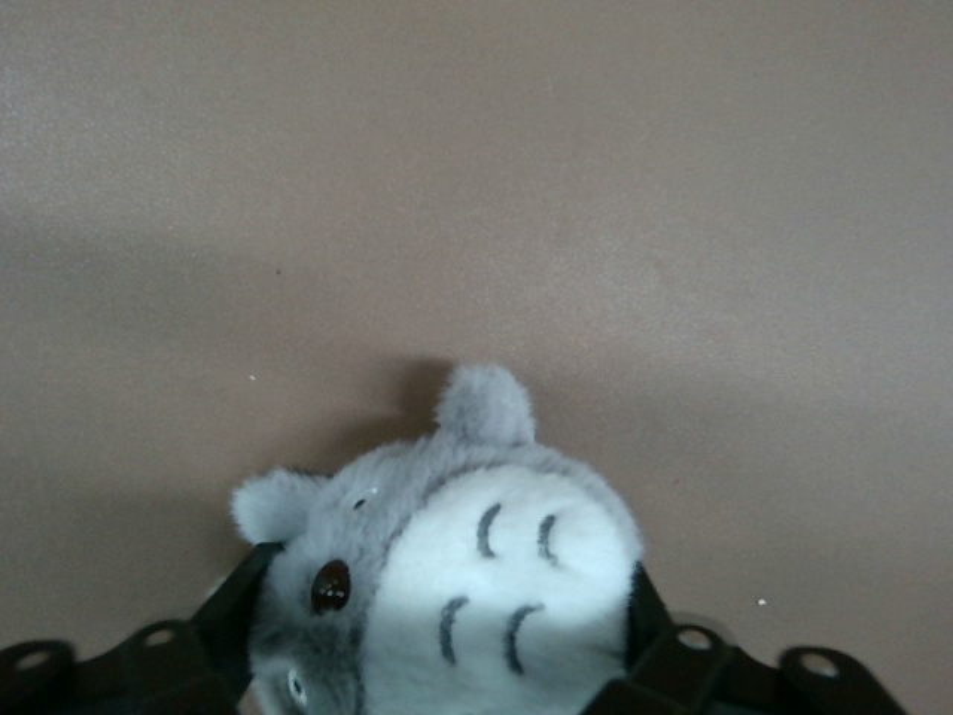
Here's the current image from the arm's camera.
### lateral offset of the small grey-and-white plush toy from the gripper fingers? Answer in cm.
right 0.5

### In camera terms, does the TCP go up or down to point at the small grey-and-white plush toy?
up

